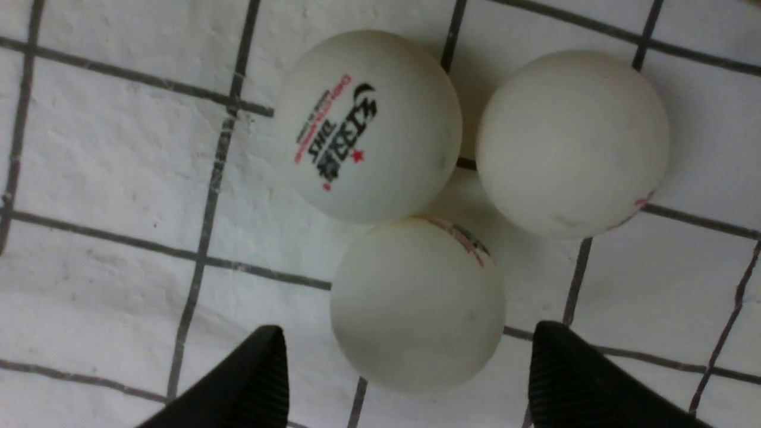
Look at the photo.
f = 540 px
To stack the logo ball at [369, 125] on top of the plain ball at [574, 143], which way across the picture must the logo ball at [369, 125] be moved, left or right?
Options: left | right
Answer: right
A guess about which side of the logo ball at [369, 125] the plain ball at [574, 143] is on turned out correct. Which side was guessed, left or right?
Options: right | left
Answer: right
